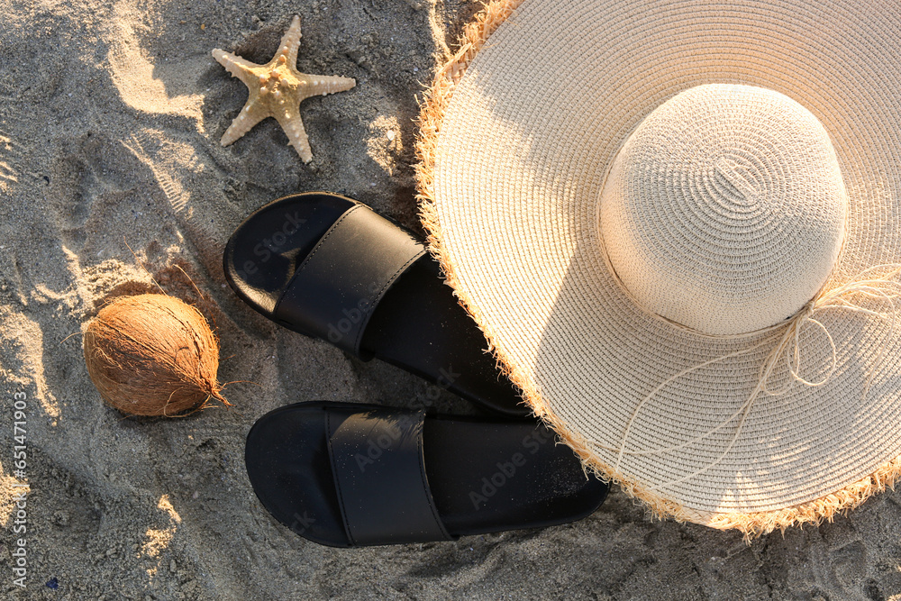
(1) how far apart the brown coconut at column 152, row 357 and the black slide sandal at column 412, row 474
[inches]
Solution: About 8.2 in.
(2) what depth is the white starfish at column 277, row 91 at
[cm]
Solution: About 60.8 cm.
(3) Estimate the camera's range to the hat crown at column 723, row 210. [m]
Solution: About 0.464 m.
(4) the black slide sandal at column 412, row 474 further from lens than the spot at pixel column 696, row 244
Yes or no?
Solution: Yes.
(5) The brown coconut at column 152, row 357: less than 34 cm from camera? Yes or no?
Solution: No.
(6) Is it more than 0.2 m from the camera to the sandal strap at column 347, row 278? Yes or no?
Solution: Yes.
